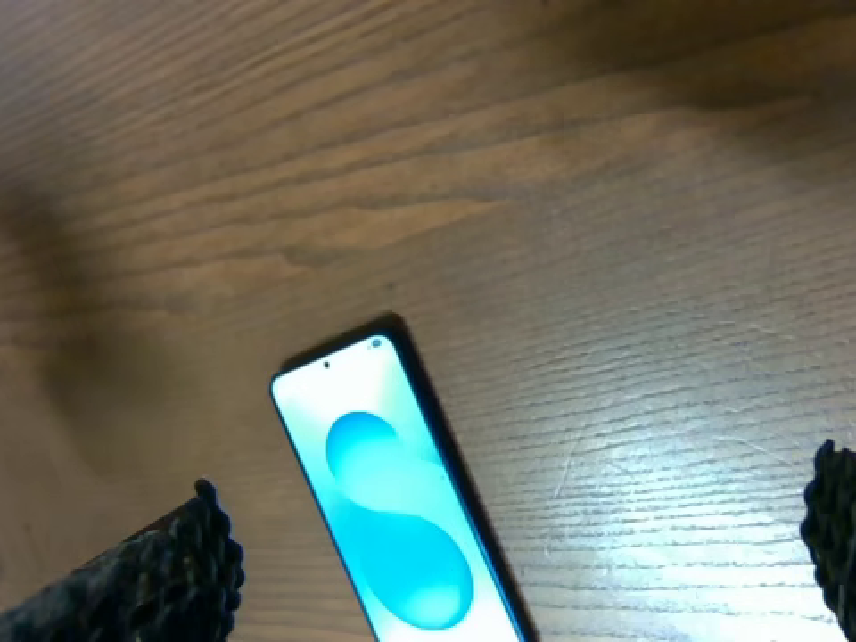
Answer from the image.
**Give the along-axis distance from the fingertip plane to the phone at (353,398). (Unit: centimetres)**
Around 13.6 centimetres to go.

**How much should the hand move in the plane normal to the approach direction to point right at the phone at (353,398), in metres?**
Move the gripper 0.063 metres to the left and 0.061 metres down.

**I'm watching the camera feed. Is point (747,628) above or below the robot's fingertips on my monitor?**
Point (747,628) appears below the robot's fingertips in the image.

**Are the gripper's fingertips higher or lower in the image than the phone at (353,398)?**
In the image, the gripper's fingertips appear lower than the phone at (353,398).

